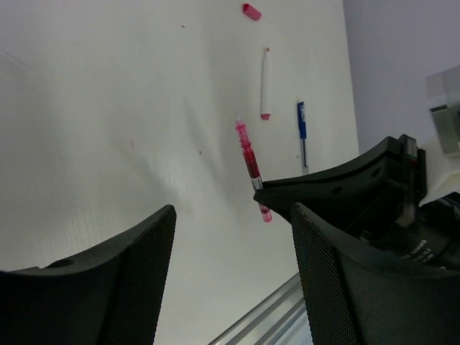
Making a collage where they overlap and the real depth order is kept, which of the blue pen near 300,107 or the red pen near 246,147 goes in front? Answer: the red pen
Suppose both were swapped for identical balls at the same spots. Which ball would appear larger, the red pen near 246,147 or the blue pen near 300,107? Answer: the red pen
